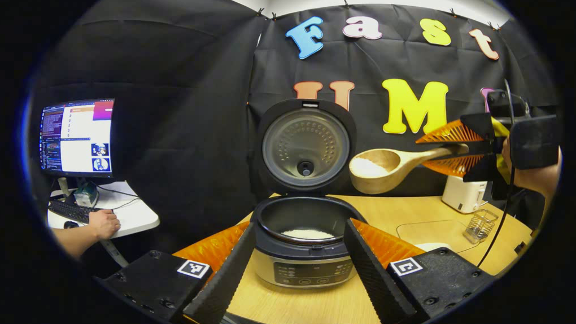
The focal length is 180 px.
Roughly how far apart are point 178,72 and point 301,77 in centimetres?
64.9

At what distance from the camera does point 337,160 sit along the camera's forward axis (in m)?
0.411

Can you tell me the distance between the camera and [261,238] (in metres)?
0.252

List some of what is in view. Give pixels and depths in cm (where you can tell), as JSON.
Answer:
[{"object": "mesh chopstick holder", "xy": [481, 224]}, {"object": "wooden spoon", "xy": [388, 169]}, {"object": "white box", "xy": [464, 195]}, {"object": "rice cooker", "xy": [303, 259], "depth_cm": 20.5}, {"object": "monitor", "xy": [78, 136]}]

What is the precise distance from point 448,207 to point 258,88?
1.188m

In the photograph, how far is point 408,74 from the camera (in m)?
0.598

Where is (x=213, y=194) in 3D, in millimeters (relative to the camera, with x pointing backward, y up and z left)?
(-899, -204, 403)

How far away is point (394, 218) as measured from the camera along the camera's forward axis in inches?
21.16

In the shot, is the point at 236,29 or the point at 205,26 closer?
the point at 205,26

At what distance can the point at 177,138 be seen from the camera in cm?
72.8

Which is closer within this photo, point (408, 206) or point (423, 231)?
point (423, 231)

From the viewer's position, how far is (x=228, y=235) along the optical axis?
0.124 meters

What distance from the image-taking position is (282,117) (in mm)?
360

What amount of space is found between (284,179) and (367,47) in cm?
84.8

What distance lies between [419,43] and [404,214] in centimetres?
93.4

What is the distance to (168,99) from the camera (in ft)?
2.134

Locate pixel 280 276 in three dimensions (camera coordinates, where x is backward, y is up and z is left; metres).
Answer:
(-0.226, -0.204, 0.015)

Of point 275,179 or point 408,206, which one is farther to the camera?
point 408,206
